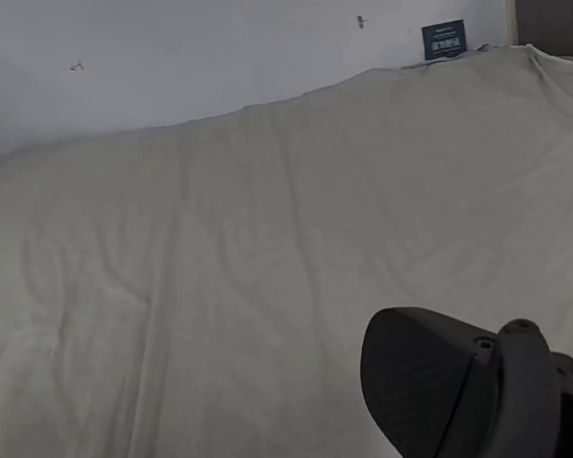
Depth to point (413, 182), please. Answer: 681mm
What is the distance between the camera and point (292, 42)? Answer: 1151mm
Point (73, 327) and point (292, 42): distance? Answer: 1049mm
closer to camera: point (205, 429) or point (89, 331)? Answer: point (205, 429)
camera to point (97, 183) distance pls Answer: 870mm
How far away does point (477, 87) sit from the point where this was shot? Answer: 931mm
distance camera point (73, 327) Answer: 499mm
Between point (413, 182) and point (477, 87), how far is it? Answer: 472mm
